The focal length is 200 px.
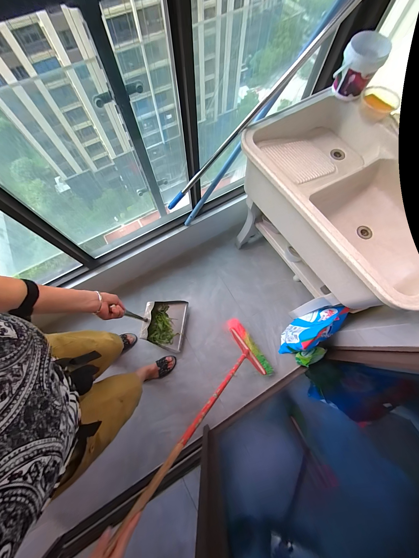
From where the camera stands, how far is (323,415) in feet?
3.882

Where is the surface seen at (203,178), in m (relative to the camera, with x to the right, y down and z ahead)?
(-0.034, -0.597, 1.217)

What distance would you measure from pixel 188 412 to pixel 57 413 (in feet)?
3.446

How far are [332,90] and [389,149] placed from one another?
336 mm

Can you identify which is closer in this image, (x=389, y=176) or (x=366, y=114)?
(x=366, y=114)

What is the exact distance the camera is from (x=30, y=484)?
0.198m

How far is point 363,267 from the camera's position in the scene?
0.604 metres

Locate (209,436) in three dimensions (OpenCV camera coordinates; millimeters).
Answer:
(1, 858, 1115)

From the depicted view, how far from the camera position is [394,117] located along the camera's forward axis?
2.562 feet

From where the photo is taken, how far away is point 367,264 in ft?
1.998

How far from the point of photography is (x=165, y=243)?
1.244 metres

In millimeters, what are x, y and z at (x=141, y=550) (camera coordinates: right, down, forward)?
(-318, 1278, 965)

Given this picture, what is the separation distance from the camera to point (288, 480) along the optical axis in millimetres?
965

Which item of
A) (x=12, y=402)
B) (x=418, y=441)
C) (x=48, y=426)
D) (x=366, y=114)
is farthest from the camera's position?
(x=418, y=441)

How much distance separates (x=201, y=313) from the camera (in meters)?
1.351

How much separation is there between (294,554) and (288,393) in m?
0.639

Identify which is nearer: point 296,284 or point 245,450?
point 245,450

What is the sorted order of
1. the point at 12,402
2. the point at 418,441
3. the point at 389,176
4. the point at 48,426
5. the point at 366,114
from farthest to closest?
the point at 418,441, the point at 389,176, the point at 366,114, the point at 48,426, the point at 12,402

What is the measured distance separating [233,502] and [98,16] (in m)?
1.882

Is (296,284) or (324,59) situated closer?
(324,59)

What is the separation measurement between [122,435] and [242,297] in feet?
3.461

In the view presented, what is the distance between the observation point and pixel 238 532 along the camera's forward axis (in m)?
0.935

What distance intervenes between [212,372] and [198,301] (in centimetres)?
44.0
